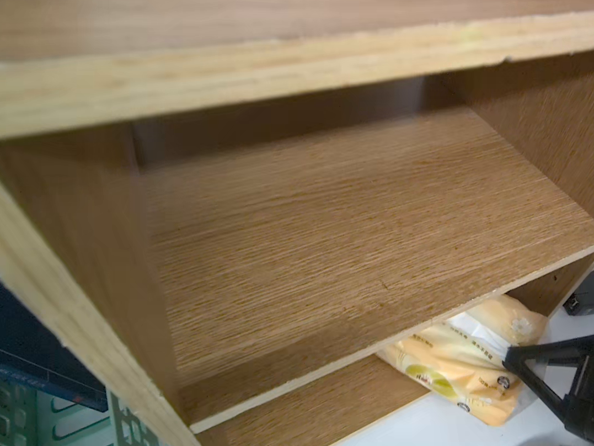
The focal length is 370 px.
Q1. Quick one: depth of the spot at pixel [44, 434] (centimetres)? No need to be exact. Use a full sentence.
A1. The spot at pixel [44, 434] appears at a camera distance of 34 centimetres.

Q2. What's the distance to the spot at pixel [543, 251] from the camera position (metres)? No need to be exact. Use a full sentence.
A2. The spot at pixel [543, 251] appears at a camera distance of 0.24 metres.

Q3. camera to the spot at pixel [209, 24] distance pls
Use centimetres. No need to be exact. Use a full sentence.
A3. The estimated depth of the spot at pixel [209, 24] from the camera is 9 centimetres.

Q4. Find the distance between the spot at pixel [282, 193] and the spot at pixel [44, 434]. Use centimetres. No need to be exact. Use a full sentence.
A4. Taking depth into account, the spot at pixel [282, 193] and the spot at pixel [44, 434] are 28 centimetres apart.

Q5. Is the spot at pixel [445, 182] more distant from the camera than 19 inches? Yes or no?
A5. no

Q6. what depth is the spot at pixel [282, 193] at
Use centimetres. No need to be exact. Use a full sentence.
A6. From the viewpoint of this photo, the spot at pixel [282, 193] is 28 centimetres away.

